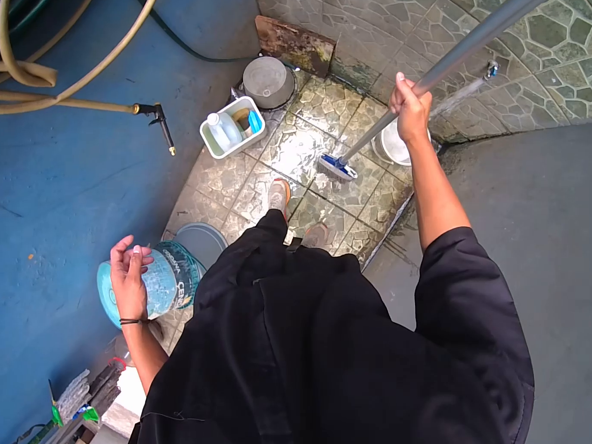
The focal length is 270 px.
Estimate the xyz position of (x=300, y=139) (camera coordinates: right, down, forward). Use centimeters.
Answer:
(1.9, -42.0, 131.8)

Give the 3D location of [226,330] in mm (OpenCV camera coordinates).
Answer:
(-82, 125, 284)

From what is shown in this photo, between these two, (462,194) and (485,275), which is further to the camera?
(462,194)

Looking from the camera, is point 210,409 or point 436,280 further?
point 436,280

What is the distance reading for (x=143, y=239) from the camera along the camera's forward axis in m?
1.237

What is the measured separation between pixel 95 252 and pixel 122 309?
71.0 centimetres

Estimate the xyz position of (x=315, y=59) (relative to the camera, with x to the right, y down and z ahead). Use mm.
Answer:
(78, -759, 1070)

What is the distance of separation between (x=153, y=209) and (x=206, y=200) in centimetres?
31.1

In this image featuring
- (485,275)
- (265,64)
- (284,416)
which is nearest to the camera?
(284,416)

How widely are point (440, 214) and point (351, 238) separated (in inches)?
42.44

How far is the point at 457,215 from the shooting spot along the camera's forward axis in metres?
0.346

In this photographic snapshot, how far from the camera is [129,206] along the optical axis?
953 mm

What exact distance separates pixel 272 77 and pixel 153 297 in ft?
3.408

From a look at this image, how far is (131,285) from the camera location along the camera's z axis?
1.104 feet

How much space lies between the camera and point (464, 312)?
24.8 cm

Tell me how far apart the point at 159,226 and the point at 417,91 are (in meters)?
1.434

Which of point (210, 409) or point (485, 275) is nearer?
point (210, 409)

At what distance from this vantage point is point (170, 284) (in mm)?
955

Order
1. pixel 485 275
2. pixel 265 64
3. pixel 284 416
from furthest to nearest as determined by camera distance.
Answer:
1. pixel 265 64
2. pixel 485 275
3. pixel 284 416

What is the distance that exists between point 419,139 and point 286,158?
1.028 metres

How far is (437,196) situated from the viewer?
36.4 centimetres

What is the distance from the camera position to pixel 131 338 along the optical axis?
321 millimetres

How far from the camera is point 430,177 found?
0.371m
